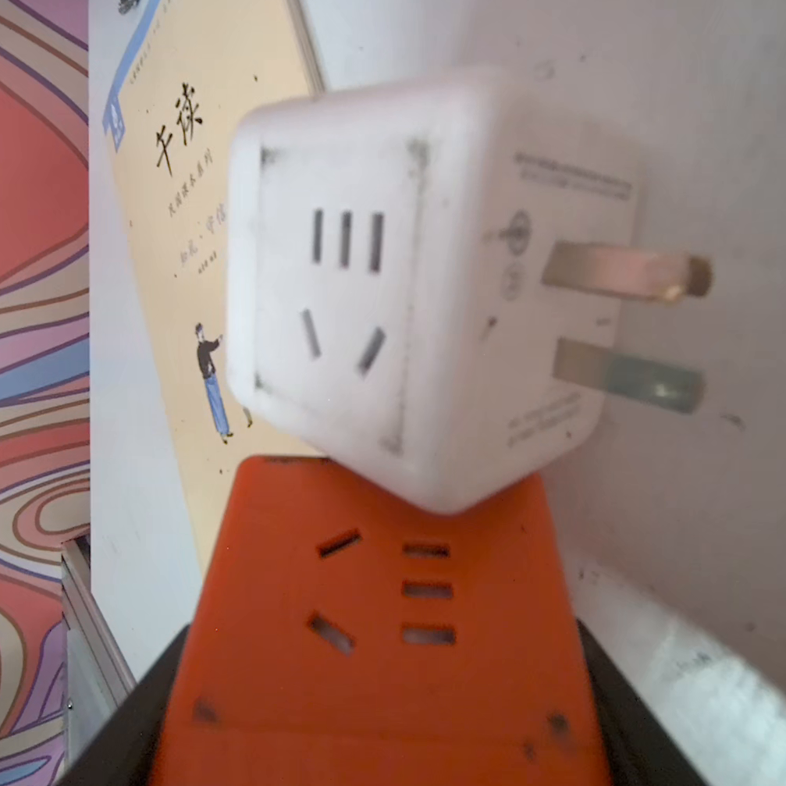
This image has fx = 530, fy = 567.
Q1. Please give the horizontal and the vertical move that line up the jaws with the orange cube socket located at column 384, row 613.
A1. Right: 0.0 cm, then up: 2.5 cm

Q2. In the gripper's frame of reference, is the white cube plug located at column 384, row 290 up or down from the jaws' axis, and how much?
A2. Up: 6.1 cm

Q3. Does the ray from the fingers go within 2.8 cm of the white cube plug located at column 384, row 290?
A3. Nope

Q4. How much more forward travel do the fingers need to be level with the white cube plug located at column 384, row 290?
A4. ~0.9 cm

